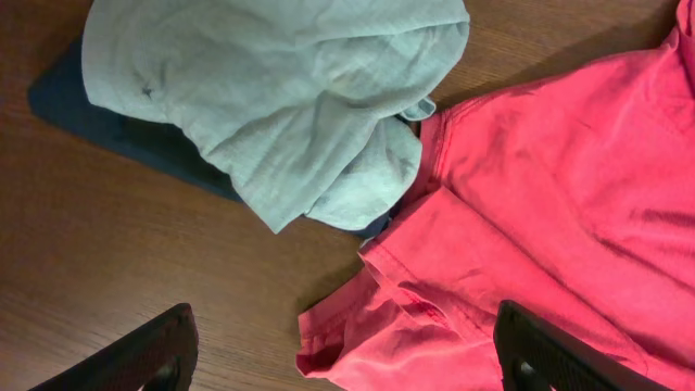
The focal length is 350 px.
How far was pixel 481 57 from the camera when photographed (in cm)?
27.3

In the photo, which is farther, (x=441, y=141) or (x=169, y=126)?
(x=441, y=141)

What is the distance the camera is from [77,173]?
0.926 feet

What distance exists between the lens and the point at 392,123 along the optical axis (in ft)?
0.705

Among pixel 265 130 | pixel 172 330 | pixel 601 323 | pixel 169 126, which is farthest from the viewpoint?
pixel 601 323

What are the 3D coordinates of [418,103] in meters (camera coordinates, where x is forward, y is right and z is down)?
(0.214, 0.043, -0.056)

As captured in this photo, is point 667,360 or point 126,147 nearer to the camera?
point 126,147

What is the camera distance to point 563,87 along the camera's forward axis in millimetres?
265

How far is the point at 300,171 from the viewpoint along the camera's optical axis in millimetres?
184

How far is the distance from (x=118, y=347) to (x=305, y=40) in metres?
0.169

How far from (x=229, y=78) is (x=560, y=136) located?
243 millimetres

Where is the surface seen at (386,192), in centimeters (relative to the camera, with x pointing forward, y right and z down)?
(21.6, 2.3, -0.2)

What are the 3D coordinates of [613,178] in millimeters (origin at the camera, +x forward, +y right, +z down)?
(271, 205, -13)

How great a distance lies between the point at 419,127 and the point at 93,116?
227 mm

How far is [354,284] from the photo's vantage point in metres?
0.277

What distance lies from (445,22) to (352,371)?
244 millimetres

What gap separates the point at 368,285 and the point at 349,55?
6.51 inches

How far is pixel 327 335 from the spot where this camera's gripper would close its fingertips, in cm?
19.3

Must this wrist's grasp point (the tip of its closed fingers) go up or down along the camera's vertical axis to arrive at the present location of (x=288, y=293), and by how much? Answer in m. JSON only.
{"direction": "down", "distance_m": 0.044}

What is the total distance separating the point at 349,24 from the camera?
0.186 m

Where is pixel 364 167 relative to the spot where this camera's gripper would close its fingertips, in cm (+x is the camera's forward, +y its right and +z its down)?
(10.4, 1.0, -5.0)

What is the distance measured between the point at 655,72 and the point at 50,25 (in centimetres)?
47.2

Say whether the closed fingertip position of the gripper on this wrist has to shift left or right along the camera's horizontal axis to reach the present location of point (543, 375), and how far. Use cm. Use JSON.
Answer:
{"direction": "right", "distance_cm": 4.2}

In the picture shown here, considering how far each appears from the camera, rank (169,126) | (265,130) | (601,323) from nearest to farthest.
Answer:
(265,130) < (169,126) < (601,323)

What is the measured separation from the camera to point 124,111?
0.681 feet

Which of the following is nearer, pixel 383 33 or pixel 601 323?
pixel 383 33

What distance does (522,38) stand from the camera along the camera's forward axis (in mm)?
272
